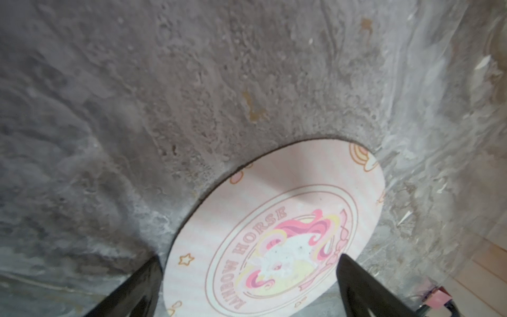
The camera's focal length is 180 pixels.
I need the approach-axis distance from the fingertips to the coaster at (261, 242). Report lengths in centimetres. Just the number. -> 1.9
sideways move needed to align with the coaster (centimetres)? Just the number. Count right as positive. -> +0.8
